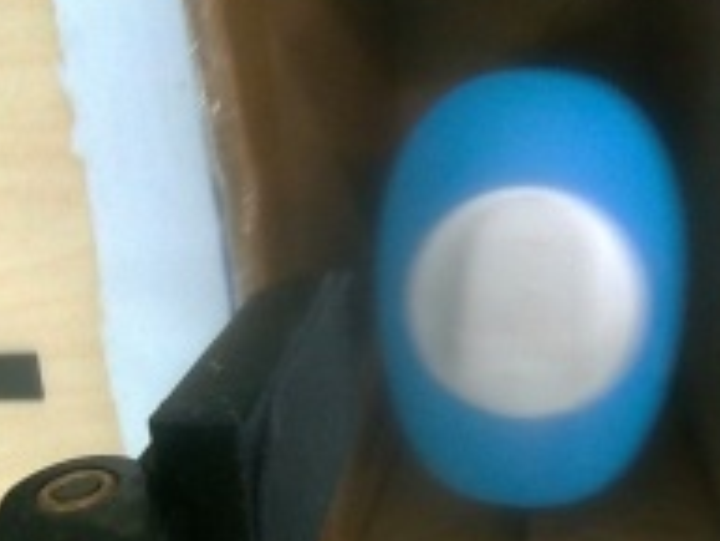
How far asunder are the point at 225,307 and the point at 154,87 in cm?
8.9

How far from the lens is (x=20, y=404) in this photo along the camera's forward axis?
1.258 feet

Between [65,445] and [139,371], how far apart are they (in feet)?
0.199

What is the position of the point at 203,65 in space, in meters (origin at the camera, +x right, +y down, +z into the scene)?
(-0.026, -0.035, 0.146)

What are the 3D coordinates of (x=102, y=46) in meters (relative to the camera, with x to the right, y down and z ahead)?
(-0.096, -0.085, 0.328)

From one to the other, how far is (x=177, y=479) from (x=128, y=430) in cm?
30.2

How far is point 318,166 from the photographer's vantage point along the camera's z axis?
0.193 metres

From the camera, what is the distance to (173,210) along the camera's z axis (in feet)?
1.097

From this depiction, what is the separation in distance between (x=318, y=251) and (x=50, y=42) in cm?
20.6

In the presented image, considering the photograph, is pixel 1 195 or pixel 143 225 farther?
pixel 1 195

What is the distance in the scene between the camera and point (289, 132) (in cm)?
17.5

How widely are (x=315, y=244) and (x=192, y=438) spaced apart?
116 mm

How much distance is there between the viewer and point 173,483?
73mm

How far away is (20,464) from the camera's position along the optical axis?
390 mm

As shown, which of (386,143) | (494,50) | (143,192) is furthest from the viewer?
(143,192)

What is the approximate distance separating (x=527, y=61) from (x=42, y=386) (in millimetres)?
250

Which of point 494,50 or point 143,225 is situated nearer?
point 494,50

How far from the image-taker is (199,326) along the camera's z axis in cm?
34.1

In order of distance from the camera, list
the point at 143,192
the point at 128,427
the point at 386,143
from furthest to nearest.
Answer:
the point at 128,427 > the point at 143,192 > the point at 386,143

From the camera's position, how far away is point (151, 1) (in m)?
0.320

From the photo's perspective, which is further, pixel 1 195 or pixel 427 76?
pixel 1 195

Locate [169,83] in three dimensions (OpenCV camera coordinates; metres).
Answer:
(-0.071, -0.071, 0.325)

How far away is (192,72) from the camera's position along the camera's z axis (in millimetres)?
321
